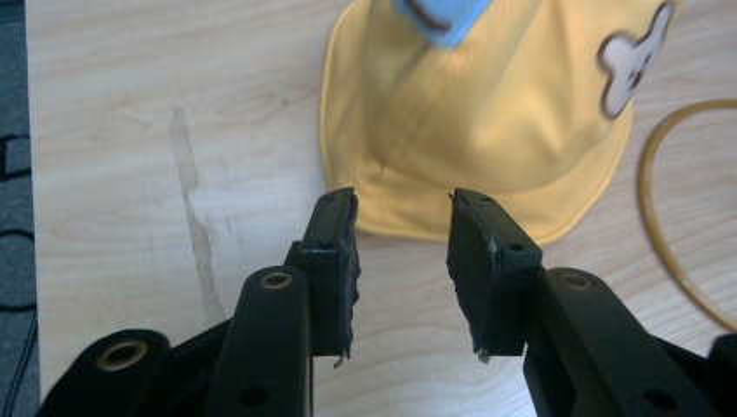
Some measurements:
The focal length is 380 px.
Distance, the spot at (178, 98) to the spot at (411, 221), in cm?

16 centimetres

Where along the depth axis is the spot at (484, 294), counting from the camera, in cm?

8 centimetres

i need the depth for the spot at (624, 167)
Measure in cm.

23 centimetres

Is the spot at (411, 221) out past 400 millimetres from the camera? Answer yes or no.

no

